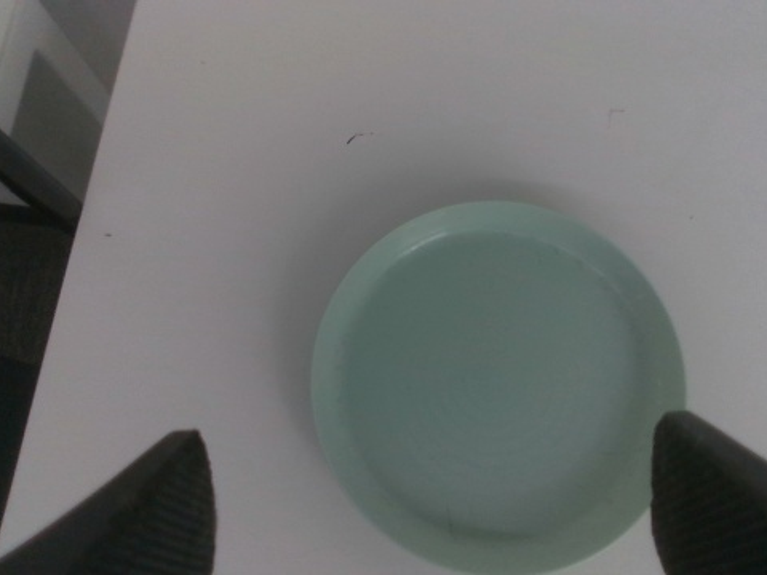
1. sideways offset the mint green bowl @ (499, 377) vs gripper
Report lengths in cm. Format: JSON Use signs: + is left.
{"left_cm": -4}
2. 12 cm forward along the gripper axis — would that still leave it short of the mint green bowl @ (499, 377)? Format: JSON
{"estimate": true}
